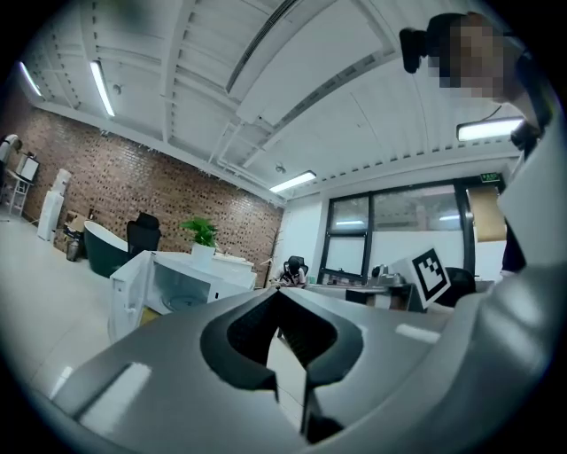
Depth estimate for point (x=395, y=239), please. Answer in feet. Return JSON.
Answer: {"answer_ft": 6.2}
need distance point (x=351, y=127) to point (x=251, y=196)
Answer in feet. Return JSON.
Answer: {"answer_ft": 8.7}
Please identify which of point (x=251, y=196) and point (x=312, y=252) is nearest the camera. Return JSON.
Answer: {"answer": "point (x=312, y=252)"}
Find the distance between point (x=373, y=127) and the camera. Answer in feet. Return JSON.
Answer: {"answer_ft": 4.6}
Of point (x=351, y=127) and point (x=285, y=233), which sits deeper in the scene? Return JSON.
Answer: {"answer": "point (x=285, y=233)"}
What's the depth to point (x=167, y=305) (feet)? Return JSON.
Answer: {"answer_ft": 1.4}
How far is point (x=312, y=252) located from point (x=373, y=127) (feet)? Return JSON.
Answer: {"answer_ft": 8.1}
